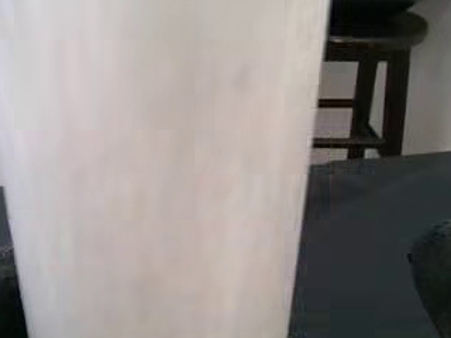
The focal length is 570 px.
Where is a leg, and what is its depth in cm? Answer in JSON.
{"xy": [168, 213], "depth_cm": 5.5}
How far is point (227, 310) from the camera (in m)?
0.06
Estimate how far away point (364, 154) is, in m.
1.10
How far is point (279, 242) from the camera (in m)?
0.06
